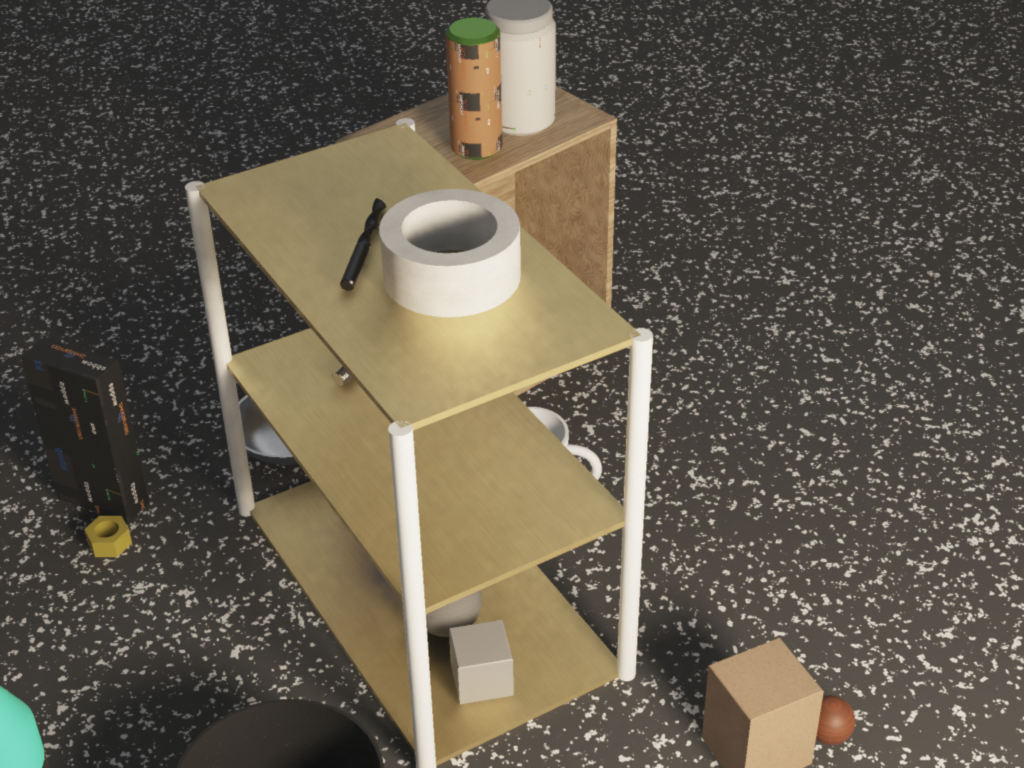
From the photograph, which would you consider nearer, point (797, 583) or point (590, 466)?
point (797, 583)

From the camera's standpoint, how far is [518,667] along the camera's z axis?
1475 mm

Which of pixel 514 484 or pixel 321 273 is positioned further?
pixel 514 484

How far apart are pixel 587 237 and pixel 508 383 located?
2.085 feet

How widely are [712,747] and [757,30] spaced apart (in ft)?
4.605

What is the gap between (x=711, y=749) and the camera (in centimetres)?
140.2

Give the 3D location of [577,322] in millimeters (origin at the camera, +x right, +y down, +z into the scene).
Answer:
(51, -48, 1244)

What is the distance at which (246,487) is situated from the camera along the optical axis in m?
1.623

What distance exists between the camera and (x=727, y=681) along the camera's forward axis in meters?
1.340

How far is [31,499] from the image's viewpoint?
65.78 inches

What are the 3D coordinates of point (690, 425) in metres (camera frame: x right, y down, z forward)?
(0.195, 0.045, 1.749)

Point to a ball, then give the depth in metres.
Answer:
(835, 720), 1.382 metres

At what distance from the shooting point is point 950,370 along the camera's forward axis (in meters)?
1.818

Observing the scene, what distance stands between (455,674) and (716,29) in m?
1.374

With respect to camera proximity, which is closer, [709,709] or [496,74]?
[709,709]

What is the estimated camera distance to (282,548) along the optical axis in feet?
5.250

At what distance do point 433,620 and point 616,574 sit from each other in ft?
0.679

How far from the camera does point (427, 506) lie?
1.364 metres
